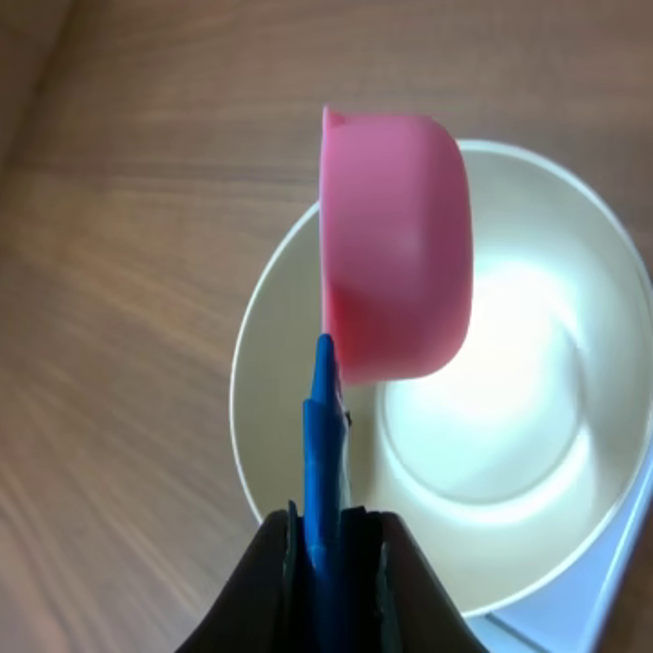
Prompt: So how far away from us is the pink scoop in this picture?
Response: 12.5 centimeters.

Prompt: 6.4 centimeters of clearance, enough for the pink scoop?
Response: Yep.

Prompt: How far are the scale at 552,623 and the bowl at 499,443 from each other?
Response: 7.1 centimeters.

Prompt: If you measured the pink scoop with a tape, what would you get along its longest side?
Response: 6.1 centimeters.

